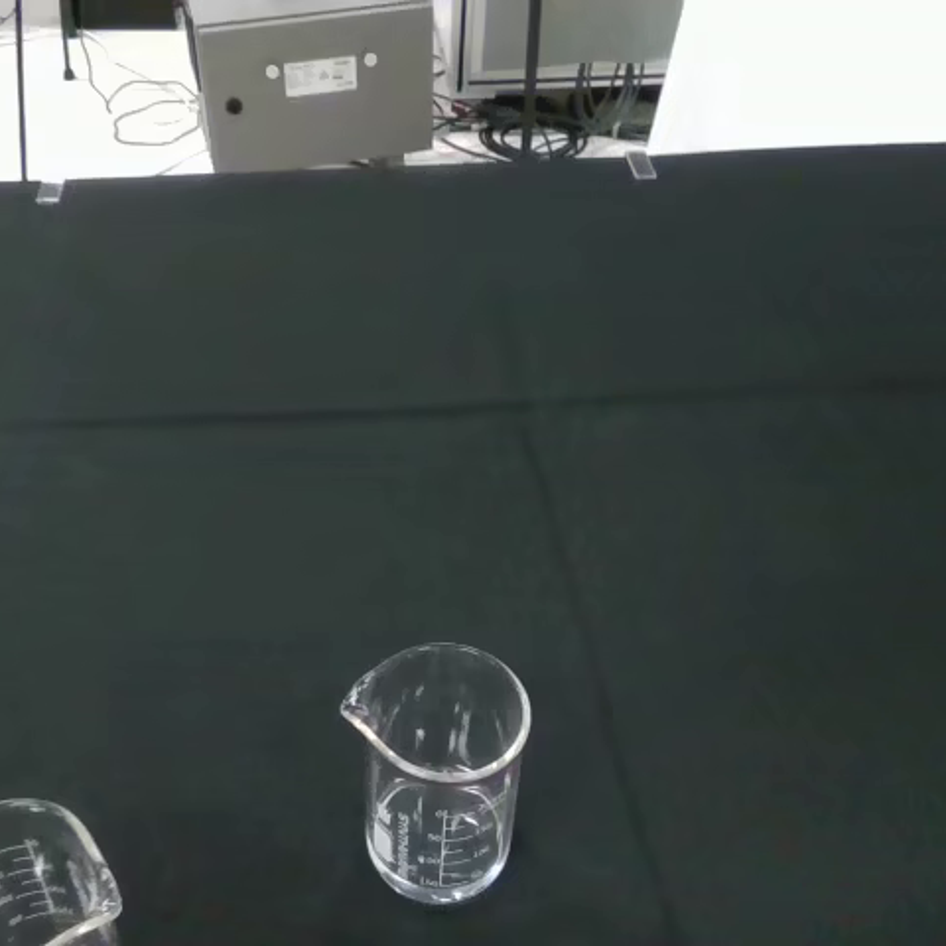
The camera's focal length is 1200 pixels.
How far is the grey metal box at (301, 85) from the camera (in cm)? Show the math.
Physical size ≈ 39.6 cm
Opposite edges: (202, 85), (430, 85)
Apparent size = 430 - 202 = 228 px
Depth = focal length · physical size / apparent size = 1200 · 39.6 / 228 = 208.4 cm
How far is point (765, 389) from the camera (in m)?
0.80
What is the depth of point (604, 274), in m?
0.91
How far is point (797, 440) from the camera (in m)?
0.76
